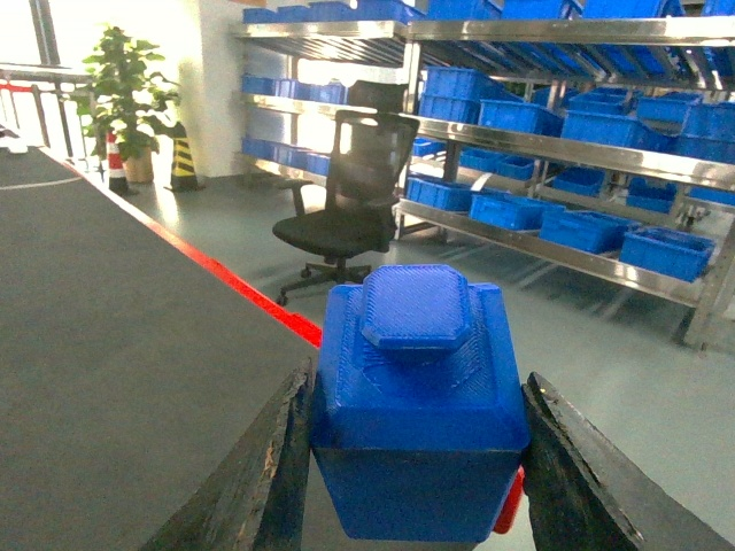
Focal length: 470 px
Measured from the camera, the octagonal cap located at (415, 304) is 3.4 inches away.
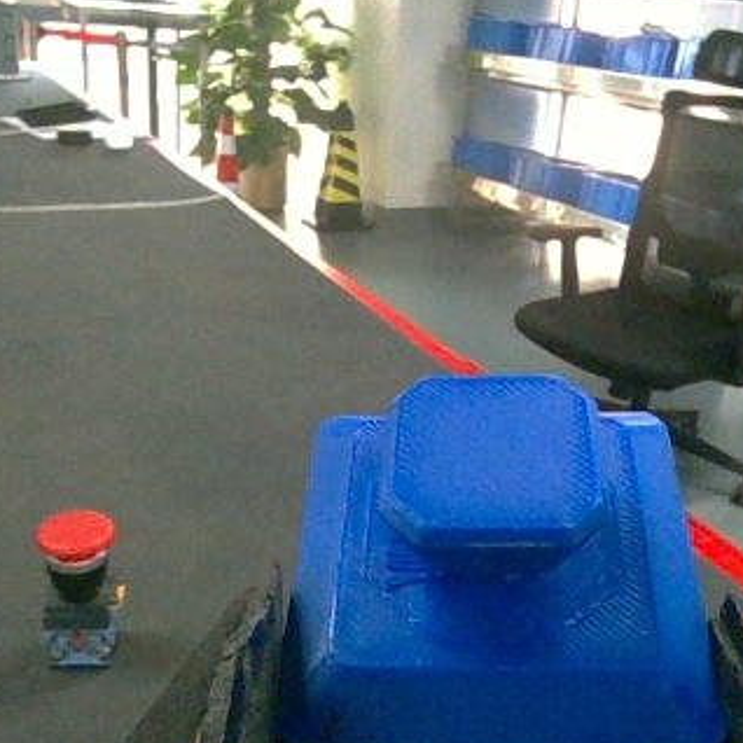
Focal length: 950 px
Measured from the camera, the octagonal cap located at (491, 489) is 3.3 inches away.
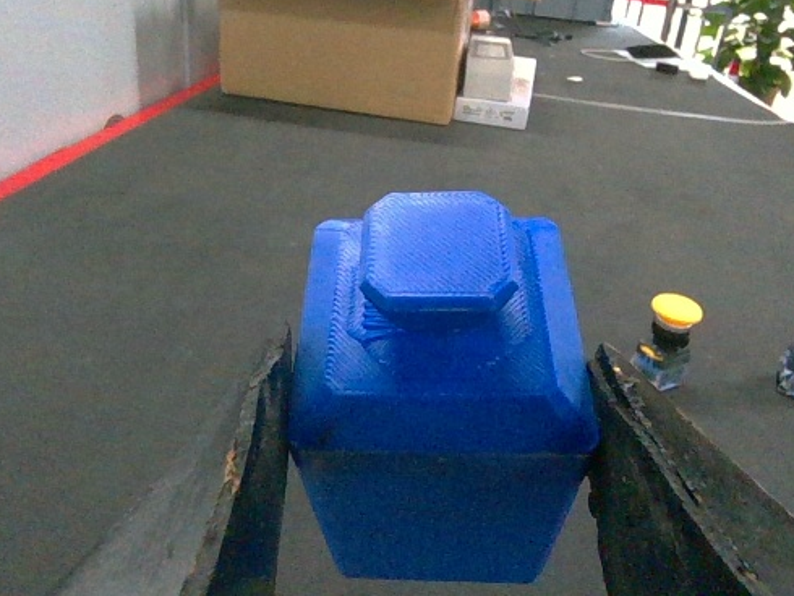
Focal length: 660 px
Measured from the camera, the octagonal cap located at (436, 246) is 3.4 inches away.
